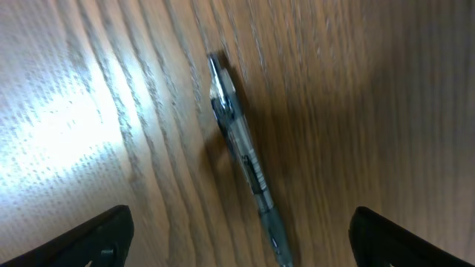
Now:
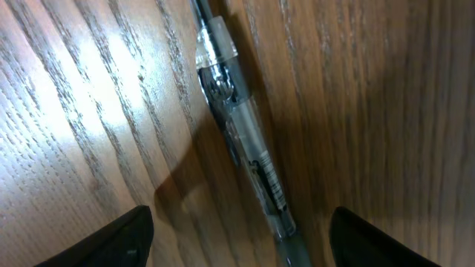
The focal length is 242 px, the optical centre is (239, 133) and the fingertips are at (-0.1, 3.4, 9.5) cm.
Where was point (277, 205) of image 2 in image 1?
[260, 187]
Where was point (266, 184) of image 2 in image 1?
[253, 171]
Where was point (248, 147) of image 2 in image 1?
[241, 147]
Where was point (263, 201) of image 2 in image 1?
[250, 184]
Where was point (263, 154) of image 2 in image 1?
[250, 151]
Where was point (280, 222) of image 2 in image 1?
[263, 199]
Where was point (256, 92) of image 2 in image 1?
[246, 111]
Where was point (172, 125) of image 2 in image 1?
[191, 134]
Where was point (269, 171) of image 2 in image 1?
[254, 162]
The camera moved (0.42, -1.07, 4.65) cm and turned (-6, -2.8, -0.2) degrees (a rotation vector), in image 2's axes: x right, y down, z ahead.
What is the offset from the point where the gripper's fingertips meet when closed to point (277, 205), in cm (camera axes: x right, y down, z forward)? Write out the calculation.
In image 1: (260, 187)
Lens distortion: small
Corrected for the turn = (260, 187) rotated by (6, 2.8, 0.2) degrees = (271, 161)
Parallax in y = 161 − 205 = -44 px
Pixels from centre = 161 − 133 = 28 px
Depth = (focal length × move down − pixels from centre × move ahead) / parallax = (242 × (-1.07) − 28 × 4.65) / (-44) = (-258.94 − 130.2) / (-44) = -389.14 / (-44) = 8.8 cm
Right of the camera = (x − centre x) × depth / focal length = (277 − 239) × 8.8 / 242 = 1.4 cm
Down from the camera = (y − centre y) × depth / focal length = (205 − 133) × 8.8 / 242 = 2.6 cm
Offset = (right, down, depth) − fingertips = (1.4, 2.6, 8.8) − (-0.1, 3.4, 9.5) = (1.5, -0.8, -0.7) cm
If I closed now, would that point be between the fingertips? yes
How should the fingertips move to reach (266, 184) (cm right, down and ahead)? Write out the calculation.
In image 1: (253, 171)
Lens distortion: small
Corrected for the turn = (253, 171) rotated by (6, 2.8, 0.2) degrees = (265, 146)
Parallax in y = 146 − 184 = -38 px
Pixels from centre = 146 − 133 = 13 px
Depth = (focal length × move down − pixels from centre × move ahead) / parallax = (242 × (-1.07) − 13 × 4.65) / (-38) = (-258.94 − 60.45) / (-38) = -319.39 / (-38) = 8.4 cm
Right of the camera = (x − centre x) × depth / focal length = (266 − 239) × 8.4 / 242 = 0.9 cm
Down from the camera = (y − centre y) × depth / focal length = (184 − 133) × 8.4 / 242 = 1.8 cm
Offset = (right, down, depth) − fingertips = (0.9, 1.8, 8.4) − (-0.1, 3.4, 9.5) = (1.0, -1.6, -1.1) cm
If I closed now, would that point be between the fingertips? no
